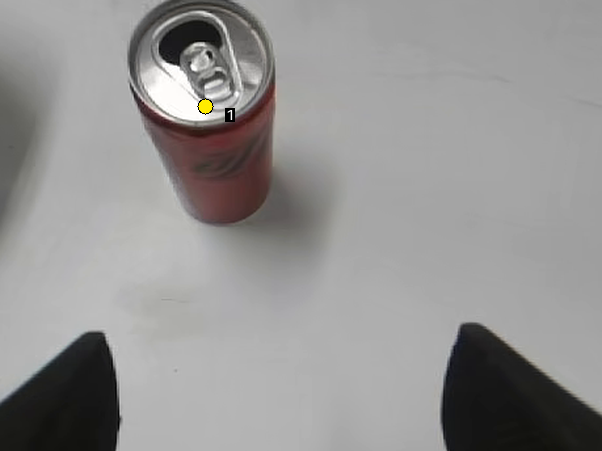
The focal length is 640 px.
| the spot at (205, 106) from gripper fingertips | 5.5 in |
